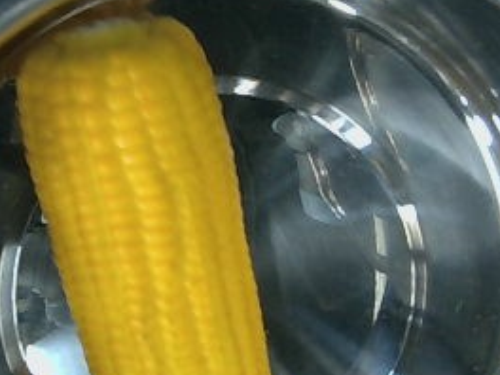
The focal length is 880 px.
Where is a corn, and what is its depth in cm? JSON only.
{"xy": [129, 156], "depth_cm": 21.0}
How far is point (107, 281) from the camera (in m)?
0.22
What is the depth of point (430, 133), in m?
0.27
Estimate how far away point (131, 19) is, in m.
0.21
